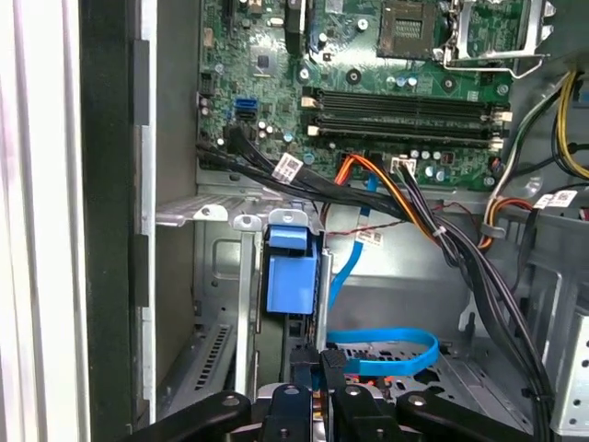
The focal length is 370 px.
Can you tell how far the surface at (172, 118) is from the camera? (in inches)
approximately 9.1 in
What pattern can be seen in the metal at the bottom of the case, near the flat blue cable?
The metal there has a pattern of punched holes.
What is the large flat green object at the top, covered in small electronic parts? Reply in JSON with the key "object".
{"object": "circuit board"}
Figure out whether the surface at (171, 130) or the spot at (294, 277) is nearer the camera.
the spot at (294, 277)
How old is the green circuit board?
I can't tell the circuit board's age from this photo.
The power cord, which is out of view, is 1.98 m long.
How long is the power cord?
1.98 m
